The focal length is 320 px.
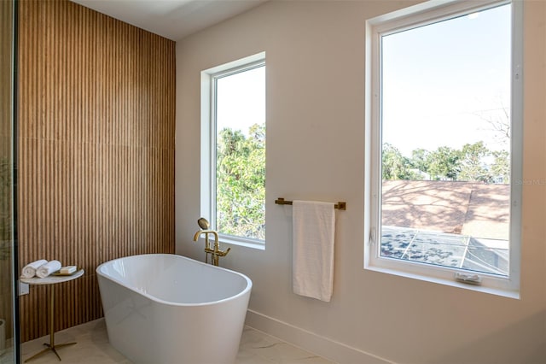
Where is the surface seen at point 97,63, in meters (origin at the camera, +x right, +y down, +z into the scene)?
(-1.59, -1.07, 2.89)

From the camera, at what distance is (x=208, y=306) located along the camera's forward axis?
190cm

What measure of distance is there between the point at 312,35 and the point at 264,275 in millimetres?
1949

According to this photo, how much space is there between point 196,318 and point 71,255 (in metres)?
1.53

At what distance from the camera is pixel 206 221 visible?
114 inches

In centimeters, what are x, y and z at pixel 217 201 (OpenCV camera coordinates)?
(-58, 20, 329)

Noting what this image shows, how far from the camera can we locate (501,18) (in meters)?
1.78

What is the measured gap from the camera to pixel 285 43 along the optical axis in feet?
8.36

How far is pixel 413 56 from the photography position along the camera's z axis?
208cm

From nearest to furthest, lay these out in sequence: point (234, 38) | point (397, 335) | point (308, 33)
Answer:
point (397, 335) < point (308, 33) < point (234, 38)

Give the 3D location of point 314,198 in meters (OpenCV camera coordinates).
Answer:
(0.31, 0.12, 2.39)

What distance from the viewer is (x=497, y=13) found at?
1792 mm

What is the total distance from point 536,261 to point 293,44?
2.08m

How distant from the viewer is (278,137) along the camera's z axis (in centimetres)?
260

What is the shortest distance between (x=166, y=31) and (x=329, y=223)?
2.52 m

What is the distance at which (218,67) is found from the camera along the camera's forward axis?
3.07 meters

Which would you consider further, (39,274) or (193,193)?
(193,193)

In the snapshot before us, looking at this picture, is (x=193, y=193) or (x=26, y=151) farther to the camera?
(x=193, y=193)

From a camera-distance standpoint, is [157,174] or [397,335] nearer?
[397,335]

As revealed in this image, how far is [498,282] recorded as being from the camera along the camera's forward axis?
177cm

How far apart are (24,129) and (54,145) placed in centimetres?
23

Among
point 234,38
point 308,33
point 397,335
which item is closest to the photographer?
point 397,335

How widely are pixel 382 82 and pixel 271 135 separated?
36.7 inches
